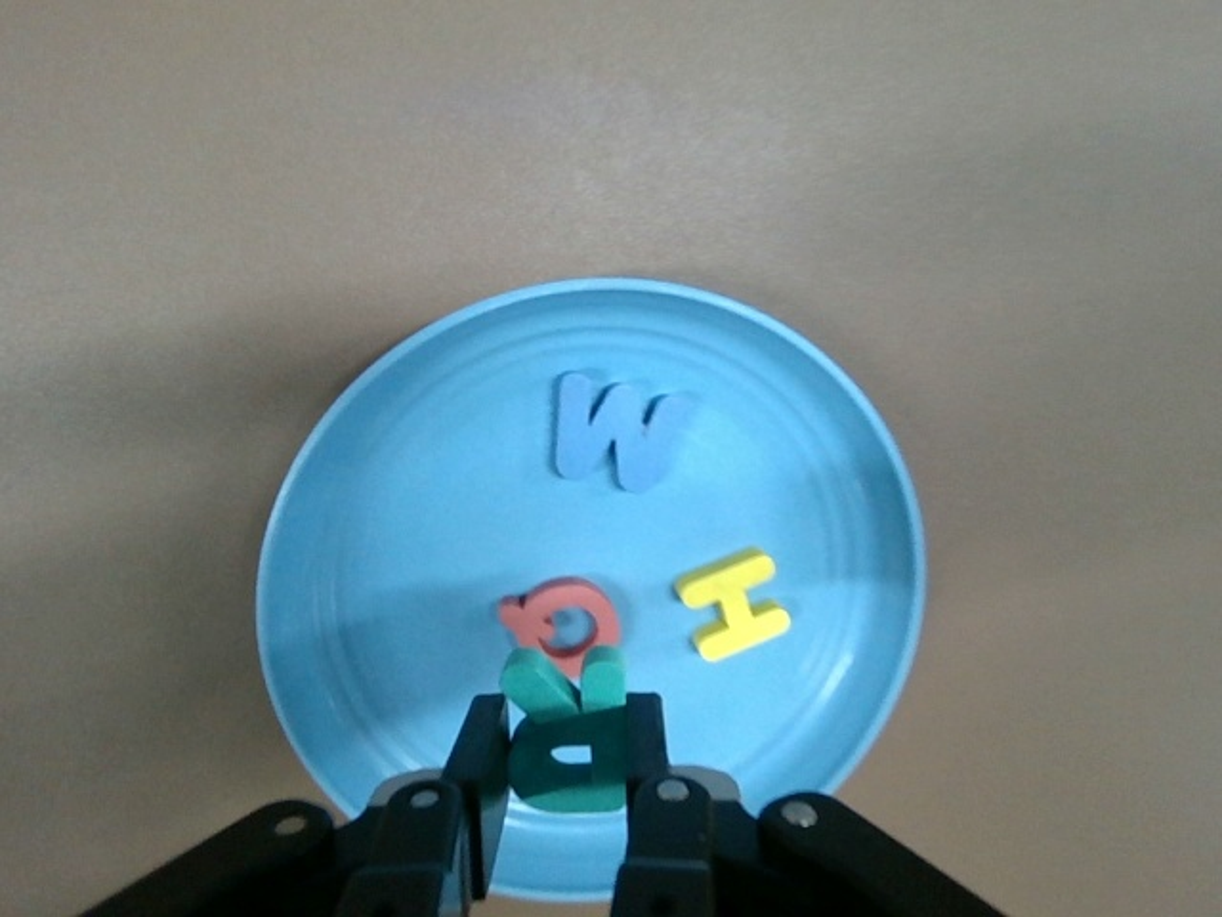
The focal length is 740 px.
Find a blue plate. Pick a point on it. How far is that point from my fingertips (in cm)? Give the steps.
Where the fingertips would meet: at (566, 730), depth ≈ 16.4 cm
Blue plate: at (426, 507), depth ≈ 22.1 cm
Forward = object depth − fingertip depth = 22.1 − 16.4 = 5.7 cm
Right of the fingertips ≈ -4.5 cm
Down from the fingertips ≈ -4.6 cm
Total distance = √(forward² + right² + down²) = √(5.7² + (-4.5)² + (-4.6)²) = 8.6 cm
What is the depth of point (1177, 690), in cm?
28.4
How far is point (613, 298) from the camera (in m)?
0.202
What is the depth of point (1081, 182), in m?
0.233
